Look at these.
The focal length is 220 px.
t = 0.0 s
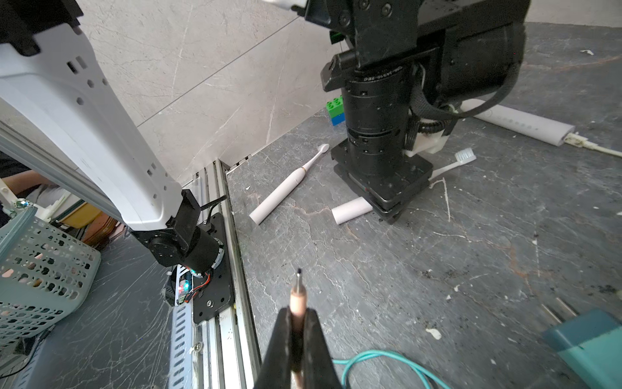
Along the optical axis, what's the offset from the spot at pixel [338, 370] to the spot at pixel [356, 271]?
2.1 inches
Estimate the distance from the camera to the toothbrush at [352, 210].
12.8 inches
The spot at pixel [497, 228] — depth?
9.9 inches
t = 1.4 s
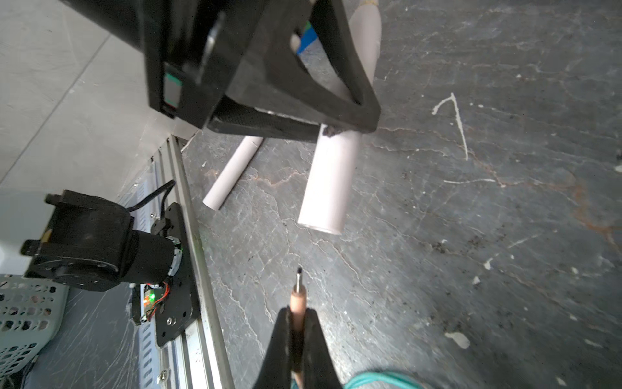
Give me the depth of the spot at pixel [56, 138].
17.1 inches
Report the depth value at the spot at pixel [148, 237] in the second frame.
11.5 inches
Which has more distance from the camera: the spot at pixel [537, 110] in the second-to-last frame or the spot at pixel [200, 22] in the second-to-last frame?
the spot at pixel [200, 22] in the second-to-last frame
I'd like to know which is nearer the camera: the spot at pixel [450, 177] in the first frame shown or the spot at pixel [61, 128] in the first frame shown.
the spot at pixel [61, 128] in the first frame shown
